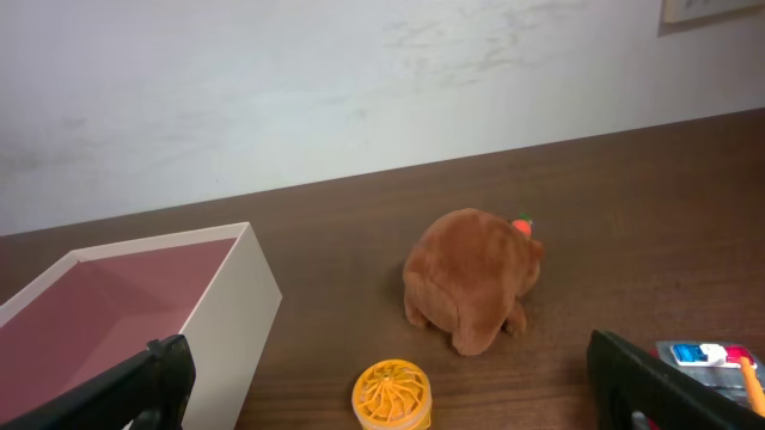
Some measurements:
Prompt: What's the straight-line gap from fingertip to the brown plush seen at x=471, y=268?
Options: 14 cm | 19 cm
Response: 19 cm

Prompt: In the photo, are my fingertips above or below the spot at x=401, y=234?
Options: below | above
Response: below

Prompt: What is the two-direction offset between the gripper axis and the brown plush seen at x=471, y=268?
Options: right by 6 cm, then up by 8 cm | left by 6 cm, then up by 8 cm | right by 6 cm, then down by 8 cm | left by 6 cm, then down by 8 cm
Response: right by 6 cm, then down by 8 cm

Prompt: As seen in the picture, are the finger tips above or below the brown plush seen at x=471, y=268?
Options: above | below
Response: below

